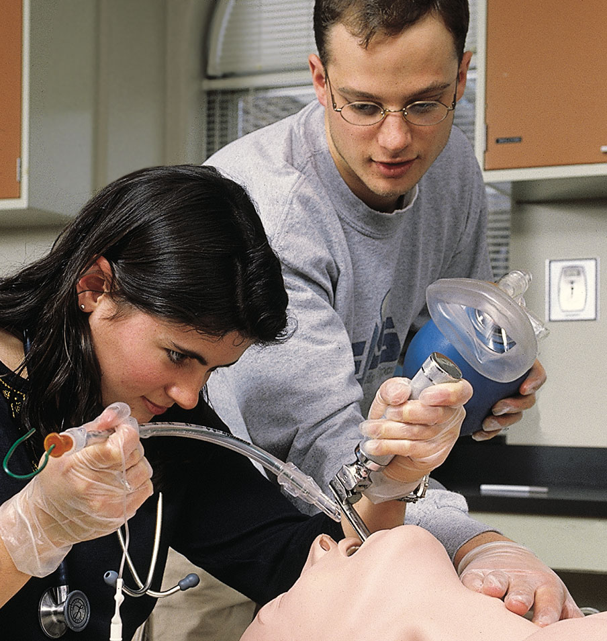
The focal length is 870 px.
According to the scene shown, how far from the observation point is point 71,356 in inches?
44.4

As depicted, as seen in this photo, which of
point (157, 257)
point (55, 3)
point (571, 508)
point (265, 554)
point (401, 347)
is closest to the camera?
point (157, 257)

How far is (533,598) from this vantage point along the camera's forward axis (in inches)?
35.6

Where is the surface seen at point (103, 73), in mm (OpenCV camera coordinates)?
(-694, -857, 3020)

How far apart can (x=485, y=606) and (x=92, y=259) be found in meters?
0.65

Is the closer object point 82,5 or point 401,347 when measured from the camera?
point 401,347

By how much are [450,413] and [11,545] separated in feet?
1.64

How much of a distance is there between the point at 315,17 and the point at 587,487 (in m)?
1.67

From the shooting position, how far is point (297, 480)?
105 cm

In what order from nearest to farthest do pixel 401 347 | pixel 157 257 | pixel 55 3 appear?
pixel 157 257 < pixel 401 347 < pixel 55 3

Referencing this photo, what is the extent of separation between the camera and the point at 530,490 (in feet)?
7.89

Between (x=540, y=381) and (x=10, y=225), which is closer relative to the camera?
(x=540, y=381)

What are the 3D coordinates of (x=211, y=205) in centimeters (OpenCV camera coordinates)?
(-12, -15, 115)

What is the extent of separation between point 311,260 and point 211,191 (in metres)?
0.33

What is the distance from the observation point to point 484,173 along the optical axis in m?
2.45

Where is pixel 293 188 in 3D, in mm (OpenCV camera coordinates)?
(-17, -227, 1495)

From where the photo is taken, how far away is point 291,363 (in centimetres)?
137

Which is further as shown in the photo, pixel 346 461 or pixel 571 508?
pixel 571 508

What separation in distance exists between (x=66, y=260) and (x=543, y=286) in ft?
6.24

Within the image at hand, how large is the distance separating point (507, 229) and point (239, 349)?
2.08 metres

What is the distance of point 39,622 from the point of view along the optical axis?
3.63 feet

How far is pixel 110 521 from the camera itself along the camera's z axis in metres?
0.90

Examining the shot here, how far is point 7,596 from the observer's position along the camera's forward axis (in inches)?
36.7
